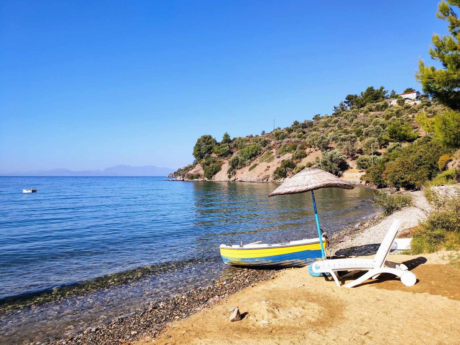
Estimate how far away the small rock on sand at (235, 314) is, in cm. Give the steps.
Edge pixels: (235, 306), (235, 321)
Real size ≈ 33.9 cm
Apparent size = 321 − 306 = 15 px
Focal length ≈ 270 px
Distance = focal length × real size / apparent size = 270 × 33.9 / 15 = 610.2 cm
